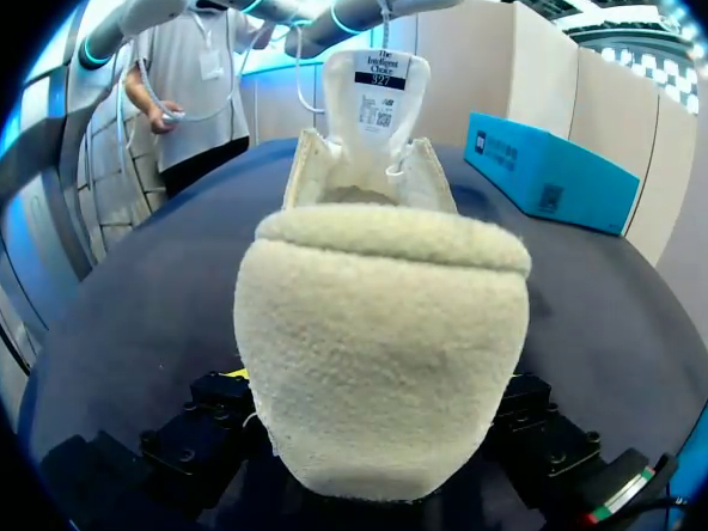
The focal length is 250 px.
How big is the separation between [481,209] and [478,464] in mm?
330

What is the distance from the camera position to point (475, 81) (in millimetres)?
1171

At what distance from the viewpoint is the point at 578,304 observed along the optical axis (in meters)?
0.173

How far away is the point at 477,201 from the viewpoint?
1.173ft

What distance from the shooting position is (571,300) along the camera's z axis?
0.178 m

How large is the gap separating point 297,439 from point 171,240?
31.5 centimetres

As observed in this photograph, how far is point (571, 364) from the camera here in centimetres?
12.5

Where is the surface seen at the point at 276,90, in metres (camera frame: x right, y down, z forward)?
(-0.579, -1.257, 1.435)

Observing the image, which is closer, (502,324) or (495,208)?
(502,324)

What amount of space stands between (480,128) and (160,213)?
69.4cm

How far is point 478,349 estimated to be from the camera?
4.4 cm

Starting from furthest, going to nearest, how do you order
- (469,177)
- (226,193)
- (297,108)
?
(297,108) > (469,177) > (226,193)

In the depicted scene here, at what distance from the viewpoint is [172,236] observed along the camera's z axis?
0.273m

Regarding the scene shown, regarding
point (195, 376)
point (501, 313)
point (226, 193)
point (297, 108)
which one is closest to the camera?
point (501, 313)

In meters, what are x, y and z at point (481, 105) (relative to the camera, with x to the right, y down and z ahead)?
(0.806, -1.052, 1.245)

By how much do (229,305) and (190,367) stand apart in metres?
0.061

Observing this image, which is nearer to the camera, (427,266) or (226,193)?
(427,266)

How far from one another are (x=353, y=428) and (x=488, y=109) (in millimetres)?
1795

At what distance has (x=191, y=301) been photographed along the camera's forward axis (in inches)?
7.16

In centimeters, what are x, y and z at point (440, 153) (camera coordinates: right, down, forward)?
(24.2, -32.1, 63.7)

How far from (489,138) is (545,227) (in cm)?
25.9

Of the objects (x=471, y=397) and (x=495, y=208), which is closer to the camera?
(x=471, y=397)

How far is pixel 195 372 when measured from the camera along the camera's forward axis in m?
0.131
